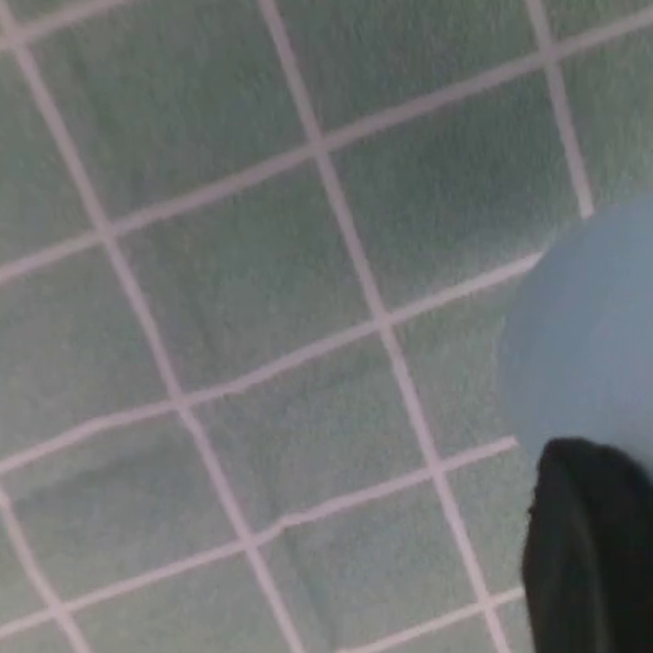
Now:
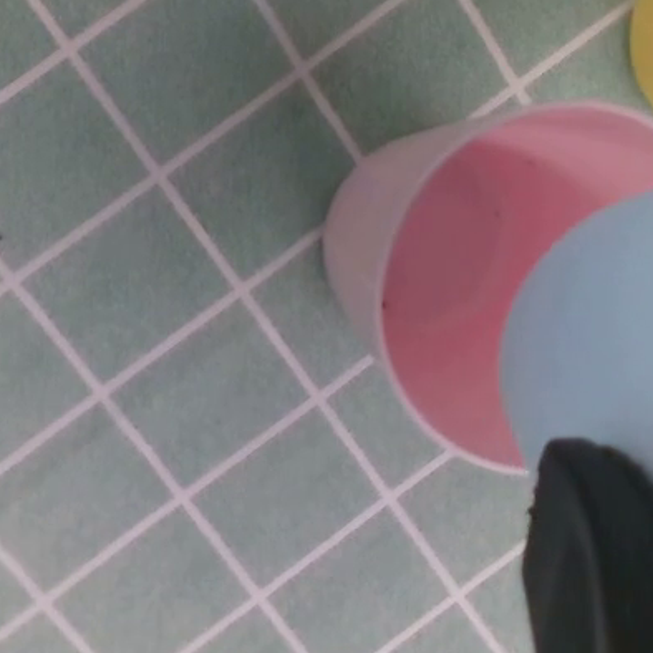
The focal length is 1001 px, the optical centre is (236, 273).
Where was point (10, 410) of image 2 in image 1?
[474, 233]
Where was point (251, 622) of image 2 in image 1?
out of view
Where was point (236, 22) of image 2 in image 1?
out of view
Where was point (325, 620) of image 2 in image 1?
out of view
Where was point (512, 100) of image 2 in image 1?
out of view
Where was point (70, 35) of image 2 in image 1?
out of view
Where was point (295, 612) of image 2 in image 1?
out of view
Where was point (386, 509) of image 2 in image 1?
out of view
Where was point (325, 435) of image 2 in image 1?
out of view
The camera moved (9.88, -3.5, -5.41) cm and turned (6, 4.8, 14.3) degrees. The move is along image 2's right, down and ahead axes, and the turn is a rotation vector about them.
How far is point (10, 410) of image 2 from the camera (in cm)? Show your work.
In image 1: (474, 233)
Lens distortion: small
Corrected for the turn = (474, 233) rotated by (-6, -4.8, -14.3) degrees = (383, 290)
Parallax in x = 383 - 10 = 373 px
Pixels from centre = 383 - 236 = 147 px
Depth = (focal length * move right - pixels from centre * move ahead) / parallax = (1001 * 9.88 - 147 * (-5.41)) / 373 = (9889.88 - (-795.27)) / 373 = 10685.15 / 373 = 28.6 cm
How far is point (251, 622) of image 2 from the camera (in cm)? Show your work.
In image 1: out of view, so can't triangulate
Depth ~ 30.6 cm
